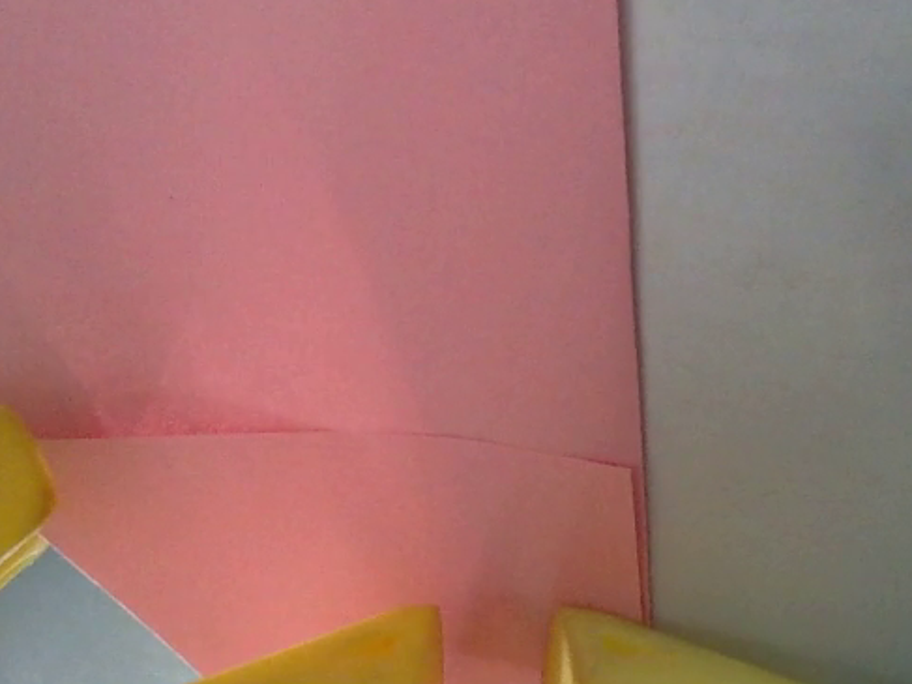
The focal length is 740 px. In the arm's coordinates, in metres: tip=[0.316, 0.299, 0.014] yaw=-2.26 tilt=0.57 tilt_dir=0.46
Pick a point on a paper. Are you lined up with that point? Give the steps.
Paper: pixel (246, 546)
Spot straight below the gripper: (505, 641)
Error right in the image ≈ -0.042 m
Error up in the image ≈ 0.004 m
Image right, in the arm's axes = (cos(yaw), sin(yaw)) = (cos(-2.26), sin(-2.26)) = (-0.636, -0.772)
Image up, in the arm's axes = (-sin(yaw), cos(yaw)) = (0.772, -0.636)
Move = error right · image right + error up · image up = -0.042 · (-0.636, -0.772) + 0.004 · (0.772, -0.636) = (0.030, 0.030) m
New position = tip + move = (0.316, 0.299) + (0.030, 0.030) = (0.346, 0.329) m
Distance to move = √(0.030² + 0.030²) = 0.042 m
Lined up (within 0.02 m)? 0.042 ≥ 0.02, so no
